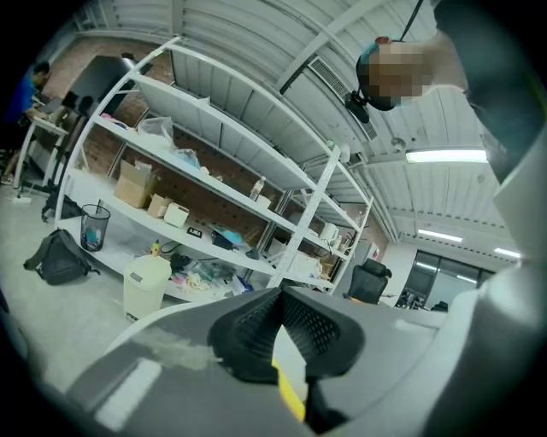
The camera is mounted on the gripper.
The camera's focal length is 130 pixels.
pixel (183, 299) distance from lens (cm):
70.8
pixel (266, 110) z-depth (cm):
97.8
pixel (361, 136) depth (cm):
140.2
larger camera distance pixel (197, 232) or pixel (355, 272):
pixel (355, 272)
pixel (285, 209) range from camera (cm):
169.8
